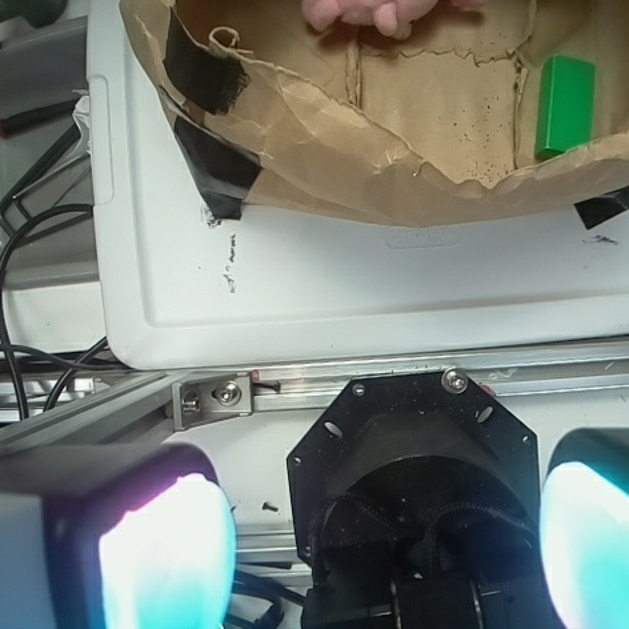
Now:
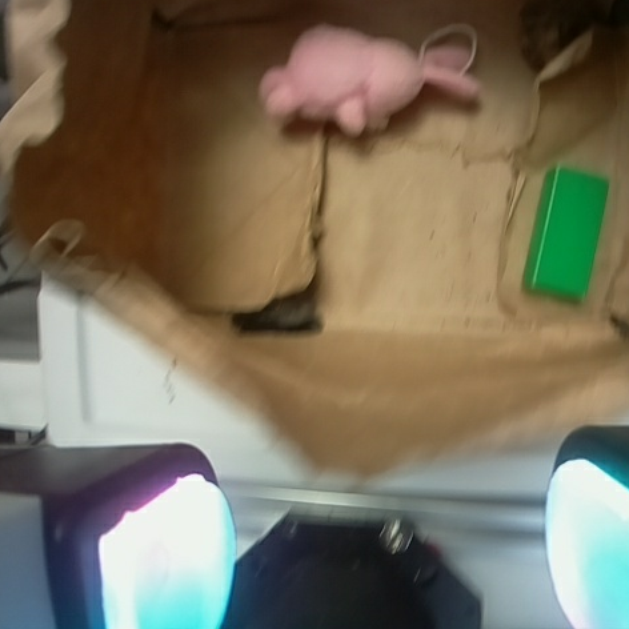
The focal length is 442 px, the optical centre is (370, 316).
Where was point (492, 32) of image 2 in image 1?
out of view
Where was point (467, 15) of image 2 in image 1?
out of view
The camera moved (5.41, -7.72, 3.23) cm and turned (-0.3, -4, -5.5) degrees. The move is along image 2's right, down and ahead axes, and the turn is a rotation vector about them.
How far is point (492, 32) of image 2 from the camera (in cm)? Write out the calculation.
In image 1: out of view, so can't triangulate
Depth by eye ≈ 25.4 cm
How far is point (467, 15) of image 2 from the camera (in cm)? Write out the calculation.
In image 1: out of view, so can't triangulate
Depth by eye ≈ 25.4 cm
